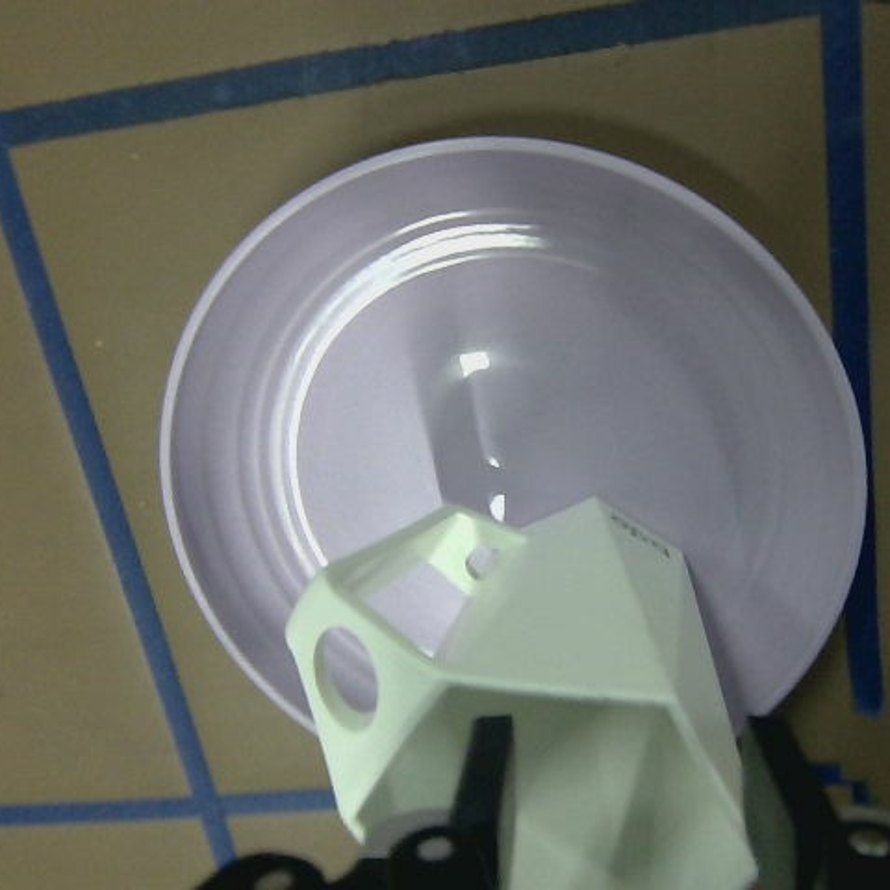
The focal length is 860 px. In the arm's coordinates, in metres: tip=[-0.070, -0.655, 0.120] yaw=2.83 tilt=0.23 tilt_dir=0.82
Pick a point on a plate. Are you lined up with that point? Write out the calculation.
Plate: at (510, 329)
Where the gripper would land: (640, 661)
Gap right in the picture ≈ -0.040 m
Gap up in the picture ≈ 0.061 m
Picture right, in the arm's axes = (cos(yaw), sin(yaw)) = (cos(2.83), sin(2.83)) = (-0.952, 0.307)
Picture up, in the arm's axes = (-sin(yaw), cos(yaw)) = (-0.307, -0.952)
Move = gap right × picture right + gap up × picture up = -0.040 × (-0.952, 0.307) + 0.061 × (-0.307, -0.952) = (0.019, -0.070) m
Goal = tip + move = (-0.070, -0.655) + (0.019, -0.070) = (-0.051, -0.725) m
Distance to move = √(0.019² + (-0.070)²) = 0.073 m
Lined up (within 0.02 m)? 0.073 ≥ 0.02, so no
